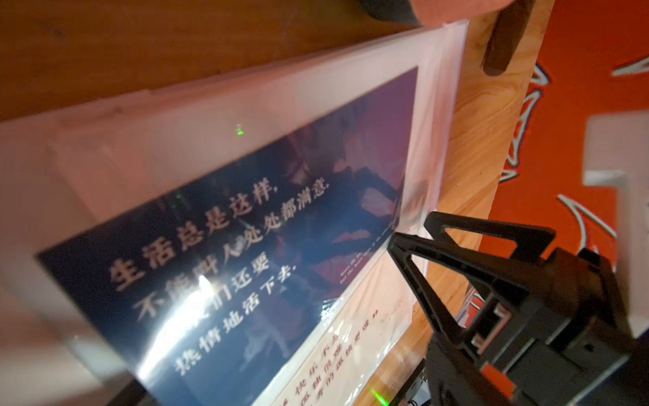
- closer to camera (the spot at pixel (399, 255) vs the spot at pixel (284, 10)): spot at pixel (284, 10)
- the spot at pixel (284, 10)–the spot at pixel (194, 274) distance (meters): 0.085
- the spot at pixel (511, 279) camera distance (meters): 0.137
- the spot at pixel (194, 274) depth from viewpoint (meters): 0.078
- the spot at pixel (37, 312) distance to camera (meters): 0.059
